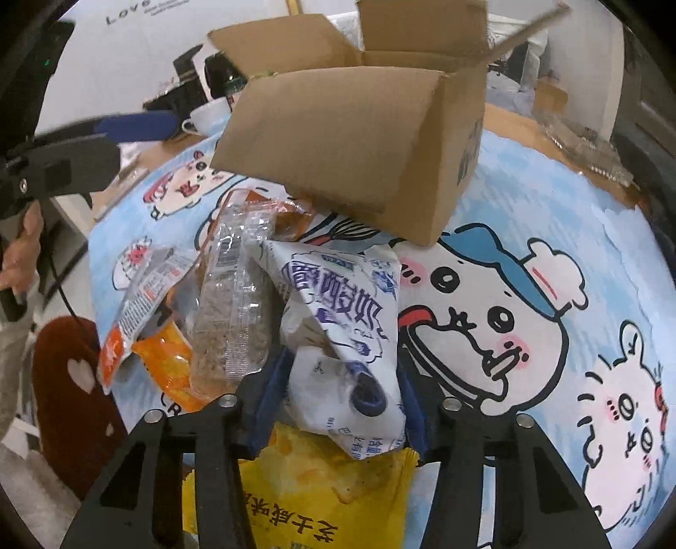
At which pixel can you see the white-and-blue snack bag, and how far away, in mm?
(342,321), 94 mm

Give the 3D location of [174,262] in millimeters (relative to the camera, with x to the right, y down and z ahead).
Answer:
(-125, -20, 172)

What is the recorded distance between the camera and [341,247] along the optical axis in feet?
0.590

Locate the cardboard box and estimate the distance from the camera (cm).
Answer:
(359, 139), 9.0 cm

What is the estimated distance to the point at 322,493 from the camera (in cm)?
7.8

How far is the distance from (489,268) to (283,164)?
141 mm

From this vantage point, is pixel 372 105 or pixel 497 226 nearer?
pixel 372 105

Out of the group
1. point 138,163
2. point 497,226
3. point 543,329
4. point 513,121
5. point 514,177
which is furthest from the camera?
point 138,163

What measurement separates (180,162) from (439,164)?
0.432m

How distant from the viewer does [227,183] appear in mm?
268

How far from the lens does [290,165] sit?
0.107 m

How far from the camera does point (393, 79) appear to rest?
3.21 inches

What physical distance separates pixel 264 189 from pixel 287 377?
0.204 metres

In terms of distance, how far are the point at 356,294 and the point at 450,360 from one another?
66 mm

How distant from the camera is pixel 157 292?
0.492 ft

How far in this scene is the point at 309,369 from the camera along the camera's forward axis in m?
0.094

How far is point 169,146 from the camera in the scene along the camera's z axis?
1.526ft

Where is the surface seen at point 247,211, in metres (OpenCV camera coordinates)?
(-0.068, -0.058, 0.183)
